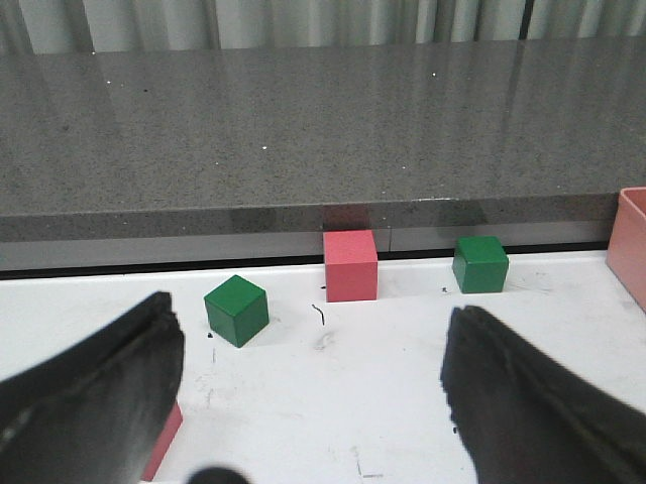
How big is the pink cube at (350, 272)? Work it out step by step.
Actual size ≈ 8.0 cm
Edges: (349, 231), (352, 300)
Size in pixels = √((352 − 349)² + (300 − 231)²) = 69 px
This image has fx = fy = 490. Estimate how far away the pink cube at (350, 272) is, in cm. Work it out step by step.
Depth = focal length × actual size ÷ size in pixels = 490 × 8.0 ÷ 69 = 56.8 cm
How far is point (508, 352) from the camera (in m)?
0.088
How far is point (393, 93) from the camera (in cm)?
86.6
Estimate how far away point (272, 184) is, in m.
0.624
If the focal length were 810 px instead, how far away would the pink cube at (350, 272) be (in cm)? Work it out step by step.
Depth = focal length × actual size ÷ size in pixels = 810 × 8.0 ÷ 69 = 93.9 cm
